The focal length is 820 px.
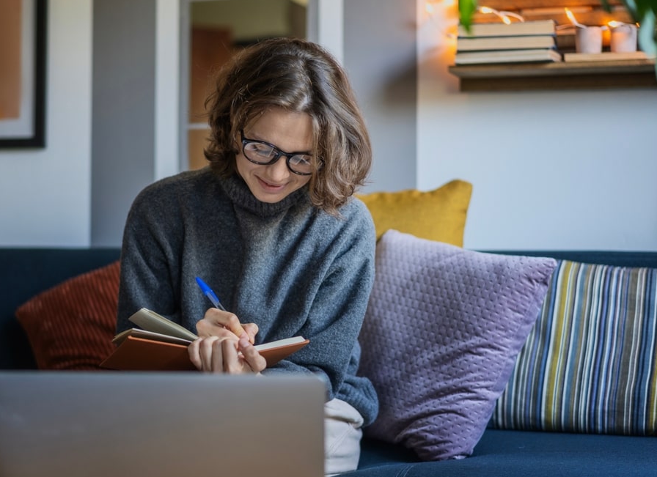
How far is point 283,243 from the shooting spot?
1.76 meters

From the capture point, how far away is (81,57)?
274cm

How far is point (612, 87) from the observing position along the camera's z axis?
7.66 feet

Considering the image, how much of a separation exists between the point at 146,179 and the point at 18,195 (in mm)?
467

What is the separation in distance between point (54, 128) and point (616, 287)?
6.08 ft

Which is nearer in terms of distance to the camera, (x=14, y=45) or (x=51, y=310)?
(x=51, y=310)

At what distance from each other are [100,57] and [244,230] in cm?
128

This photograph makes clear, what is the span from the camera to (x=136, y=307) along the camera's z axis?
1712mm

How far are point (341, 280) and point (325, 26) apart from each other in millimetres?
1126

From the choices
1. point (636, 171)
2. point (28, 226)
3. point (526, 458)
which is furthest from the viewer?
point (28, 226)

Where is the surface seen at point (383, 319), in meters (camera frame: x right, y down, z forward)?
(0.13, 0.19, 1.92)

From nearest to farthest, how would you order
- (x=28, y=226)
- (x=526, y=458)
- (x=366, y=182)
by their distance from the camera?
(x=526, y=458), (x=366, y=182), (x=28, y=226)

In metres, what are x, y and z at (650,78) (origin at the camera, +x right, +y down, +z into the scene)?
(0.90, -0.45, 2.31)

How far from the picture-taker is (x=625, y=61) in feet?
7.30

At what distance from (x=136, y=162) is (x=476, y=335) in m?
1.39

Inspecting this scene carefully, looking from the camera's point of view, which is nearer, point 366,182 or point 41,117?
point 366,182

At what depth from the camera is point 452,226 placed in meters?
2.16

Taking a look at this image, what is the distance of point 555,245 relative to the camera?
2.41 metres

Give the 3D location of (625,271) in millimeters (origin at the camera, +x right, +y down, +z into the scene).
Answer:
(705, 78, 1962)

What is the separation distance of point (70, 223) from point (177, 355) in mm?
1541

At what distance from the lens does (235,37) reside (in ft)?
14.6

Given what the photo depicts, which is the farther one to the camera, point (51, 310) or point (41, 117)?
point (41, 117)

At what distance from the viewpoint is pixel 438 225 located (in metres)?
2.15
